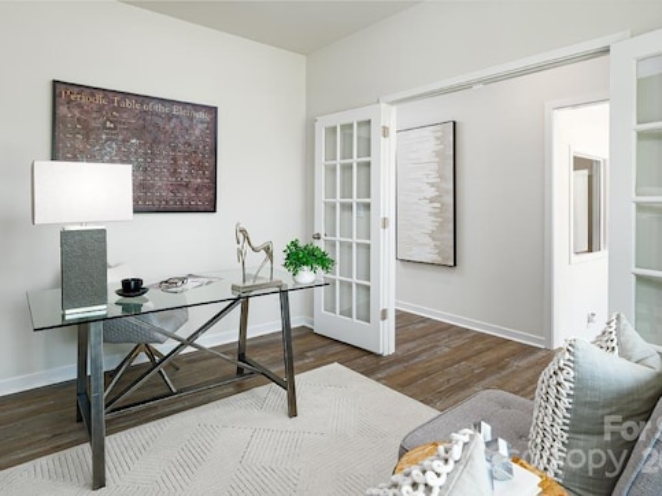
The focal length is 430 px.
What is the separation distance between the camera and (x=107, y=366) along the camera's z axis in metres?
3.12

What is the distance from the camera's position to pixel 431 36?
10.4 feet

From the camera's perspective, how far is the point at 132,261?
126 inches

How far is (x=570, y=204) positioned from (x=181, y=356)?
11.8 feet

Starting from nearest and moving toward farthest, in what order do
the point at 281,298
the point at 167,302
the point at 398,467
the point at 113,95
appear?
1. the point at 398,467
2. the point at 167,302
3. the point at 281,298
4. the point at 113,95

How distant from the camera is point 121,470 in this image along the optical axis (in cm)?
196

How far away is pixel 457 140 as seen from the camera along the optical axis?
14.8ft

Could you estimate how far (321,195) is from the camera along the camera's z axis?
4005mm

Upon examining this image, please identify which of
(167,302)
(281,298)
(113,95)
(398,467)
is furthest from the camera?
(113,95)

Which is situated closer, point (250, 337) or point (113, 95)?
point (113, 95)

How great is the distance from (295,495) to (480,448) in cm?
136

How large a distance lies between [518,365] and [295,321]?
2.04m

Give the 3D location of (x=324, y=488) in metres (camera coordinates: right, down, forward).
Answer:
(-0.03, 1.05, 1.87)

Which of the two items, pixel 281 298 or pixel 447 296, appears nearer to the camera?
pixel 281 298

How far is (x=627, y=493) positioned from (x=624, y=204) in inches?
65.7

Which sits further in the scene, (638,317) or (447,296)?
(447,296)

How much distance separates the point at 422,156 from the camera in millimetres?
4795

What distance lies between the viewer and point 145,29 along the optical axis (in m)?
3.21

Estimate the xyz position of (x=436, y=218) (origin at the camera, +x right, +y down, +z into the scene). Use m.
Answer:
(1.13, -0.32, 4.70)

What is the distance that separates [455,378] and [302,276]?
1424mm

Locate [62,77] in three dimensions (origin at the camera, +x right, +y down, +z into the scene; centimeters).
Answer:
(-184, -117, 284)

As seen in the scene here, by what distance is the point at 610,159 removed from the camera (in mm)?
2217

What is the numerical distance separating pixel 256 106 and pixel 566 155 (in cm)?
276
